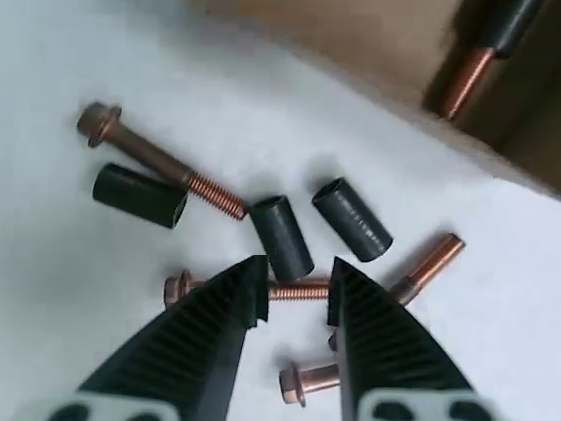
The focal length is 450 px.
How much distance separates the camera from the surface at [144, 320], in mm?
211mm.
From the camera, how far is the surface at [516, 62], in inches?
6.7in.
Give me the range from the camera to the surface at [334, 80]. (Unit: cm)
17.8cm.
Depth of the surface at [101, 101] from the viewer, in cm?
18.4cm.
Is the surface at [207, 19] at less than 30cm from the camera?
Yes.
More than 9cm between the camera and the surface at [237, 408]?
Yes.
